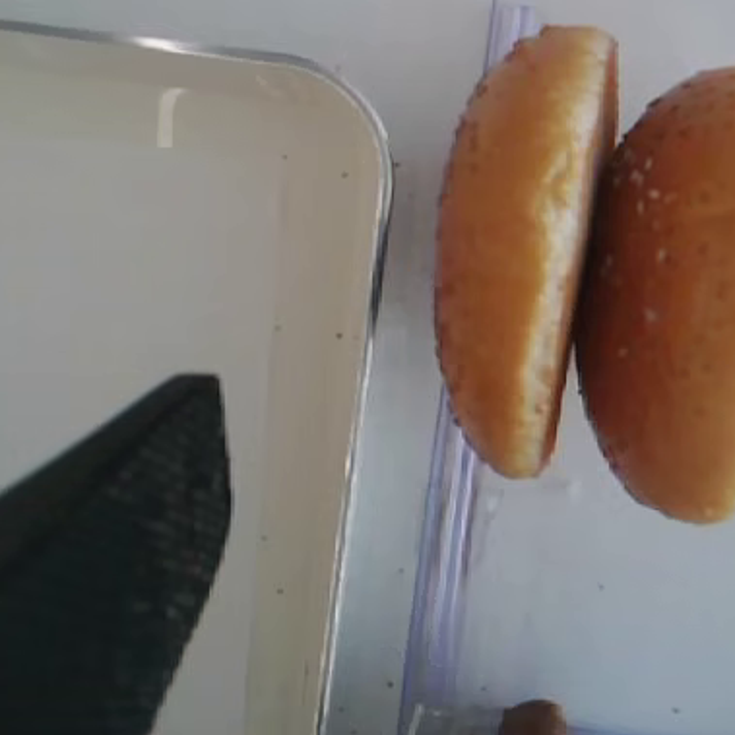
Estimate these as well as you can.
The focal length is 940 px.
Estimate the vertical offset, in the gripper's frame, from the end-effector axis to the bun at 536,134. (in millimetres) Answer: Move 26 mm up.
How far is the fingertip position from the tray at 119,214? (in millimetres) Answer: About 169 mm from the tray at 119,214.
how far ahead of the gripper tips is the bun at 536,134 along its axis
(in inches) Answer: Approx. 2.0 in.
